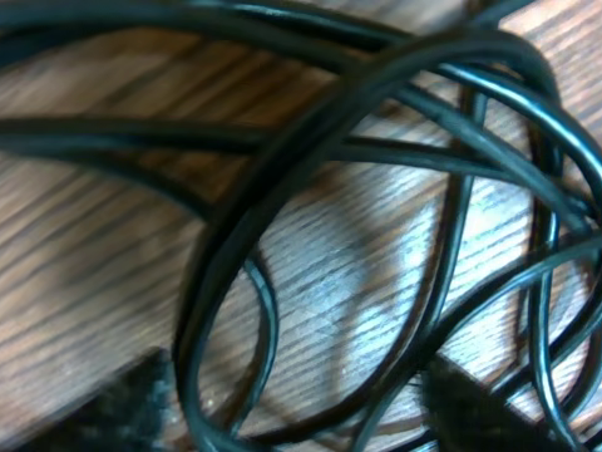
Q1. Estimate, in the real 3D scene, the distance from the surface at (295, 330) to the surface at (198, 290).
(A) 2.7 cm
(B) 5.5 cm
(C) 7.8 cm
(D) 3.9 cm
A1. (D) 3.9 cm

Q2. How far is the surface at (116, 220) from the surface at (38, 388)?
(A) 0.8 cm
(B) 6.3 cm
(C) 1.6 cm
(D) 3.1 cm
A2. (B) 6.3 cm

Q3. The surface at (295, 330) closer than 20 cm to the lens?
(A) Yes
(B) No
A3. (A) Yes

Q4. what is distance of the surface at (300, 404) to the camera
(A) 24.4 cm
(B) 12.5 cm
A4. (B) 12.5 cm

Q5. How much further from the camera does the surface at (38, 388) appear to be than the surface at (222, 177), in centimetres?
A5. 2.6 cm

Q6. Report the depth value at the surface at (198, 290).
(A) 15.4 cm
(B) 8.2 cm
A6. (B) 8.2 cm

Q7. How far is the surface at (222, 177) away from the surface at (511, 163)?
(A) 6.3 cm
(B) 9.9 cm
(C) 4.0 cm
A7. (A) 6.3 cm

